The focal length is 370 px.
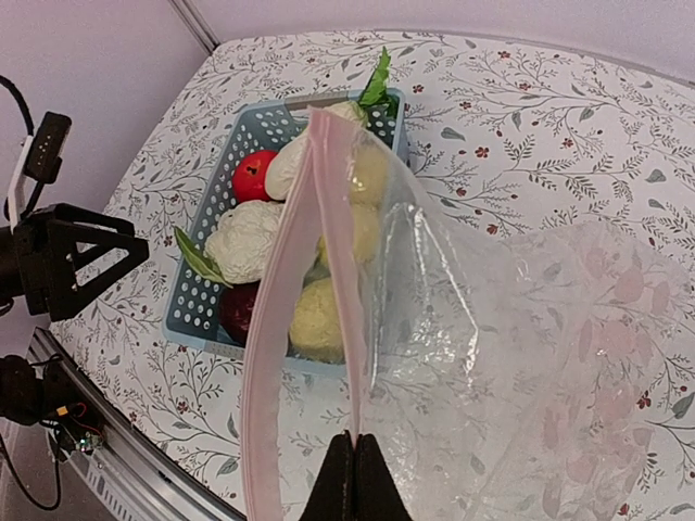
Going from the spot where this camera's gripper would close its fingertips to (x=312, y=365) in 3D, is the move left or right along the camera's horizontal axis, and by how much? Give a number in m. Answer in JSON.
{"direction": "left", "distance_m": 0.030}

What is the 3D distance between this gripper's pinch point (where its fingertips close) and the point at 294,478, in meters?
0.28

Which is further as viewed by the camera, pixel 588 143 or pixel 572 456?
pixel 588 143

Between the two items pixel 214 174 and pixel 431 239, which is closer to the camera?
pixel 431 239

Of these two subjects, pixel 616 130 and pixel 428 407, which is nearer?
pixel 428 407

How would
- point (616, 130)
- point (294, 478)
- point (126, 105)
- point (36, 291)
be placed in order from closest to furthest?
point (36, 291) < point (294, 478) < point (616, 130) < point (126, 105)

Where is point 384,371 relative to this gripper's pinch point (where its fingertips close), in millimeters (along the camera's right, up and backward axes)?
(29, -45, -214)

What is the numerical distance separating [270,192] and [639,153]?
0.43 metres

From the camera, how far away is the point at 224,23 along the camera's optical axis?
0.67 metres

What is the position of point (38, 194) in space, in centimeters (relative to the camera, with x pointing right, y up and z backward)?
(-24.0, 4.9, -21.3)

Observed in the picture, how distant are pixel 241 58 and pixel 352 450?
75.1cm

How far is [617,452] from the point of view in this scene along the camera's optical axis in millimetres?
239

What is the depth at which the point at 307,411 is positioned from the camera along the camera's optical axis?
0.34 metres

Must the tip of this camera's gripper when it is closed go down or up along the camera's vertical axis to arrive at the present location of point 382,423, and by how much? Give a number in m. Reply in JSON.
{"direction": "down", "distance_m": 0.089}

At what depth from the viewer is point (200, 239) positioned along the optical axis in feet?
1.26

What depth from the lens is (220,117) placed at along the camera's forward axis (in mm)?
576

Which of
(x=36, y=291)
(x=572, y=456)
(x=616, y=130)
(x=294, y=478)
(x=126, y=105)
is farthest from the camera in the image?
(x=126, y=105)

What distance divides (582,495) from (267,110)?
1.740ft

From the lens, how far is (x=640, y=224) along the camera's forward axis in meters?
0.31

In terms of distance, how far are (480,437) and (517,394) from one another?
0.05 metres

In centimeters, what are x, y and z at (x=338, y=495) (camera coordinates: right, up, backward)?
(-0.2, -4.8, -6.4)

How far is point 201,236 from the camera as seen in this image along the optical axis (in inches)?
15.02

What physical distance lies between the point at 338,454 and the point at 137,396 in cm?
44.9

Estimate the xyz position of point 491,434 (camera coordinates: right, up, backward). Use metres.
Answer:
(0.123, -0.153, -0.279)

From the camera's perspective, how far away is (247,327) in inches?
12.95

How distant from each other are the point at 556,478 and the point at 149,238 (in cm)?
59.9

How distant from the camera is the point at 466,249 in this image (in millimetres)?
333
